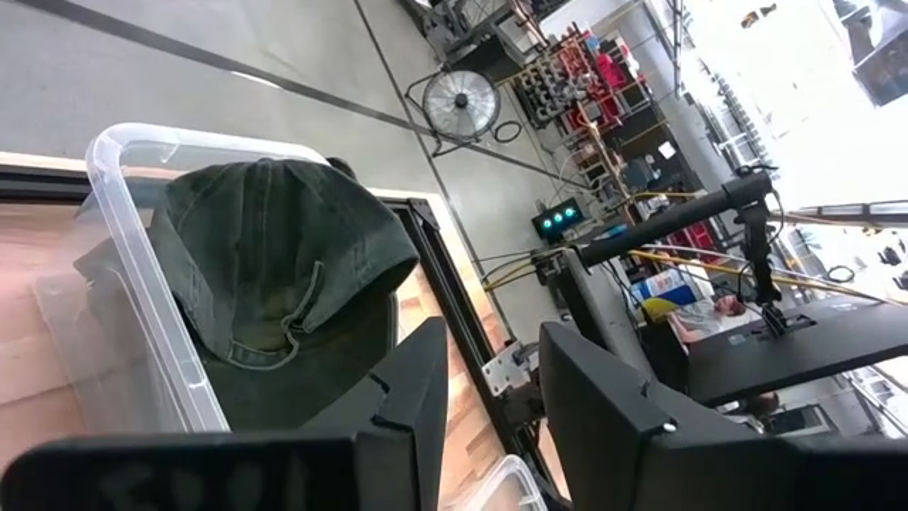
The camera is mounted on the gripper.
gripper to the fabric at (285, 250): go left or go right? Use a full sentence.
To grasp the fabric at (285, 250), the jaws have to slide left.
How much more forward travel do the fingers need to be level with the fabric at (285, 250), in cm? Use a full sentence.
The approach-axis offset between the TCP and the fabric at (285, 250) is 23.0 centimetres.
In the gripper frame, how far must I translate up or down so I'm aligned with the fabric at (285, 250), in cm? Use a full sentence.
The TCP, moving up or down in the gripper's own frame to center on the fabric at (285, 250), needs to go 5.6 centimetres down.
